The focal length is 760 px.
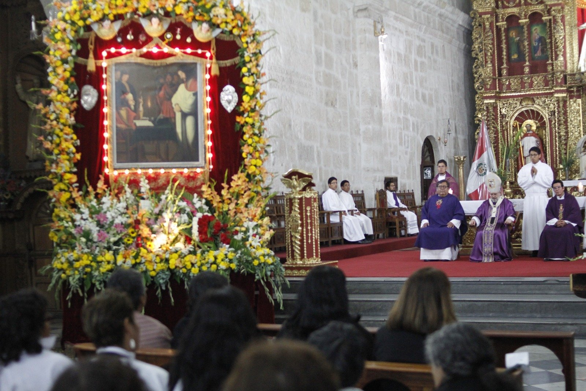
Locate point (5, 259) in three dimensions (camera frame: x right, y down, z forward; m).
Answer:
(-3.85, 0.86, 10.24)

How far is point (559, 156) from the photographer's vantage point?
18.8m

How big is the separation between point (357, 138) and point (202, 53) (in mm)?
8255

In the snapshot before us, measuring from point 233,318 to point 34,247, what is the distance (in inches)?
336

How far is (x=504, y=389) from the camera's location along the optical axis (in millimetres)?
2424

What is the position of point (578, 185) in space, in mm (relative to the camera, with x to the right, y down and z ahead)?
(4457, -152, 11930)

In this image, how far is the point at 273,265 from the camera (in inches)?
290

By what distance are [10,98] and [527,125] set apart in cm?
1322

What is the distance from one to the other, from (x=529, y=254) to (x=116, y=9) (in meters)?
7.15

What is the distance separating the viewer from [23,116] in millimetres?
10695

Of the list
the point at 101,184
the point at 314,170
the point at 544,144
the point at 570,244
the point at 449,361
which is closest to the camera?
the point at 449,361

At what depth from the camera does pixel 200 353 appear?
91.4 inches

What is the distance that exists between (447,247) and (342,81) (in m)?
5.44

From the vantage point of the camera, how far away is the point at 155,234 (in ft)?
22.9

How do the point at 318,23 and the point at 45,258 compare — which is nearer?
the point at 45,258

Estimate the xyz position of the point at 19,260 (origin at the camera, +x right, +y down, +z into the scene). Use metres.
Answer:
(-3.67, 0.87, 10.25)

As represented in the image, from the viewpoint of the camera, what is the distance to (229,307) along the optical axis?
2.45 meters

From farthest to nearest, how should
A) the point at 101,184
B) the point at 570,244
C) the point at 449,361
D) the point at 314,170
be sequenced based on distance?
the point at 314,170 → the point at 570,244 → the point at 101,184 → the point at 449,361

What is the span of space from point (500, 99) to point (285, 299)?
13119 millimetres

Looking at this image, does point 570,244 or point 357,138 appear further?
point 357,138

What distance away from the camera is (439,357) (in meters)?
2.59

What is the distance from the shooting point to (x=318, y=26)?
1411cm

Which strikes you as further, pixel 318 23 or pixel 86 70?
pixel 318 23
